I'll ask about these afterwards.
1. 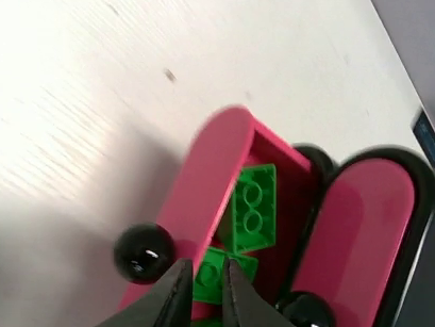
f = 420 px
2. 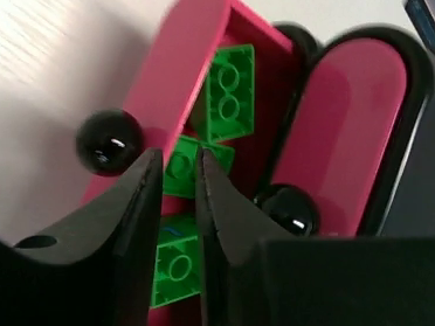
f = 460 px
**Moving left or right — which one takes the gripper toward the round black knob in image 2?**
left

